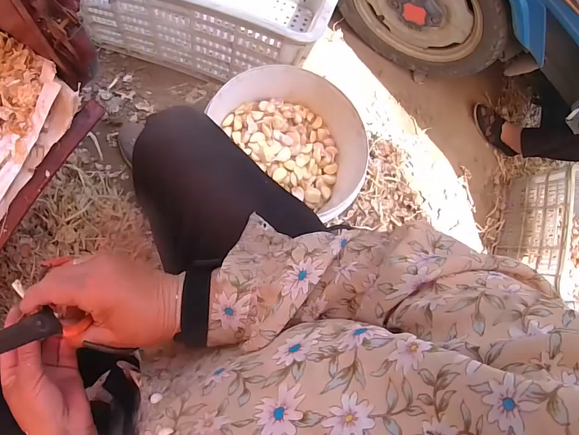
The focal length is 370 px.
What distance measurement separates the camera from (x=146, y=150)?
1.220 ft

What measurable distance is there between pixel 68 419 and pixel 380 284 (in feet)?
0.865

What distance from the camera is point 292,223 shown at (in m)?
0.404

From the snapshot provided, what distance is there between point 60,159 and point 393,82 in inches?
35.49

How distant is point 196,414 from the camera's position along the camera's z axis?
20.7cm

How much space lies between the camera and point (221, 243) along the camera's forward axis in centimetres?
35.3

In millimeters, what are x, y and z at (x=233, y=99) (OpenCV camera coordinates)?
(-91, -206, 619)

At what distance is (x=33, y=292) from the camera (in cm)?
21.5

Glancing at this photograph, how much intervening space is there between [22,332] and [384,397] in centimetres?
22.4

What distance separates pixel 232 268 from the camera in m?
0.281

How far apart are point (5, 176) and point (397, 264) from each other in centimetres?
39.0

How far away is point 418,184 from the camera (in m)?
0.934

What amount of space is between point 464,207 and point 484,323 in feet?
2.998

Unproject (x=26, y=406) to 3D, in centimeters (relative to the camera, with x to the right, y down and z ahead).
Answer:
(-20.2, 14.7, 20.9)

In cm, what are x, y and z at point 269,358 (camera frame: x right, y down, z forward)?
(-1.1, 8.8, 22.3)

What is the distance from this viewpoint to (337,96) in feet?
2.039

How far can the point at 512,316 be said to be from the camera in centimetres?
16.4

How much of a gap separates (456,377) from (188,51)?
782 mm
